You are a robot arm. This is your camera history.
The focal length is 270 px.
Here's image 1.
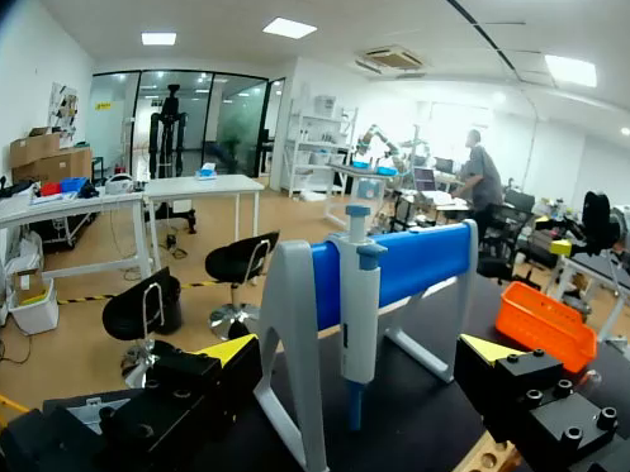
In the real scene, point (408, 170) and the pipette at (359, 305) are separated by 283 centimetres, point to point.
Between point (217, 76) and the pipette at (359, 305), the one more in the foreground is the pipette at (359, 305).
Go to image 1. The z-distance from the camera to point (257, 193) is 173 centimetres.
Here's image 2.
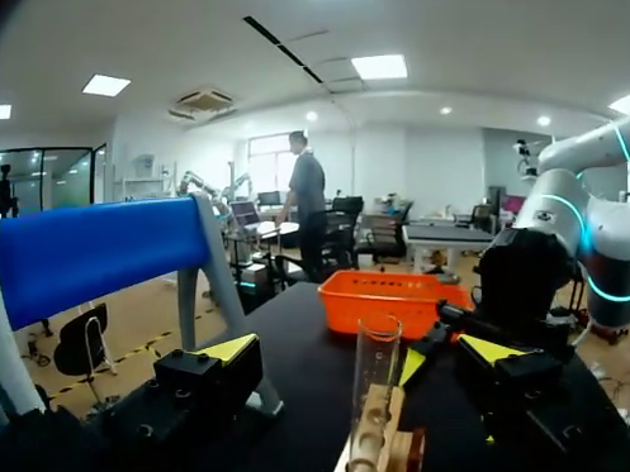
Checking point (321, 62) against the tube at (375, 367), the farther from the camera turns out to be point (321, 62).
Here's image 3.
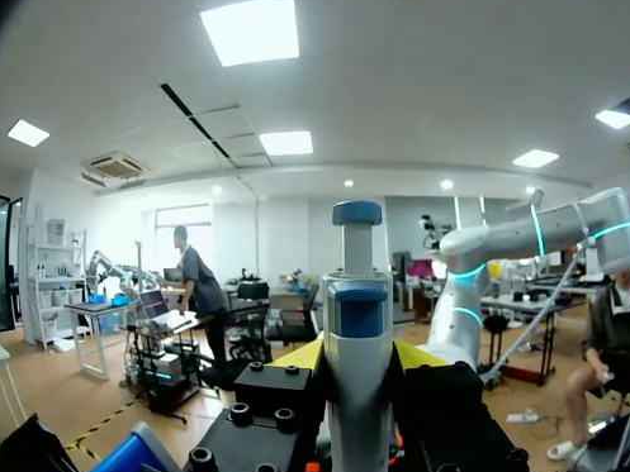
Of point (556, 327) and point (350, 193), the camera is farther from point (350, 193).
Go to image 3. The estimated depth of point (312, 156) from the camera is 364 centimetres.
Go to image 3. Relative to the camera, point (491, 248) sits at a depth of 50 centimetres.
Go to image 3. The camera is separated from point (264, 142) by 304 centimetres.
